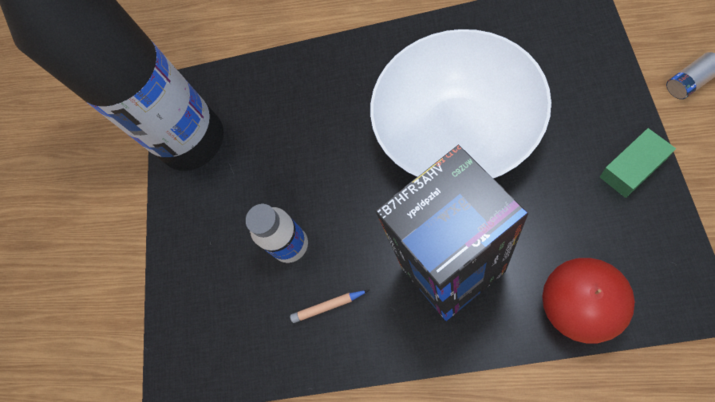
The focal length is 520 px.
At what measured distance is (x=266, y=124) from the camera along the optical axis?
63.6cm

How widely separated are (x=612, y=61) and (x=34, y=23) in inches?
22.35

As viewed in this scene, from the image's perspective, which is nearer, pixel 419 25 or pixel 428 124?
pixel 428 124

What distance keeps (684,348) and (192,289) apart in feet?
1.630

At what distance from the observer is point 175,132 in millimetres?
559

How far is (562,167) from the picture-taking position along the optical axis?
0.549 meters

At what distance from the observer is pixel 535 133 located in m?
0.523

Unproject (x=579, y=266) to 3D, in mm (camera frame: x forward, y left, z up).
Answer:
(453, -195, -57)

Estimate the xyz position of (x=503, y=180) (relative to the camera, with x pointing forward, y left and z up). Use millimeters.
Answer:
(556, -157, 22)

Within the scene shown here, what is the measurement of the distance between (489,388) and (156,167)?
0.464 meters

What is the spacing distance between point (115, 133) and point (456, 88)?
44.1 centimetres

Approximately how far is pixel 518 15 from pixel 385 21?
0.162m

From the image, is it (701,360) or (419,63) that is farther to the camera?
(419,63)

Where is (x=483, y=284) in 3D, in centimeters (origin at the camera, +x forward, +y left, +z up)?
(48.6, -11.9, -7.9)

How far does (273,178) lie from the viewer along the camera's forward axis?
0.608 metres

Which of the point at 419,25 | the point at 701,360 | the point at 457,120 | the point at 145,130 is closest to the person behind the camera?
the point at 701,360

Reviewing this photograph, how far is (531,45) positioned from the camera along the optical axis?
0.606 m

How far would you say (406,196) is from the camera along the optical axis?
14.58 inches

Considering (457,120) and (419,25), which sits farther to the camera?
(419,25)

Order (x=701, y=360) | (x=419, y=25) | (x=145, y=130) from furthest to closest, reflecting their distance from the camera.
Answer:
(x=419, y=25)
(x=145, y=130)
(x=701, y=360)

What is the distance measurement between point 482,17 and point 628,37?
167 mm

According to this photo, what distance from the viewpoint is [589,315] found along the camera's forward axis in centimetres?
43.3

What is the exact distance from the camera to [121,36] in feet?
1.471
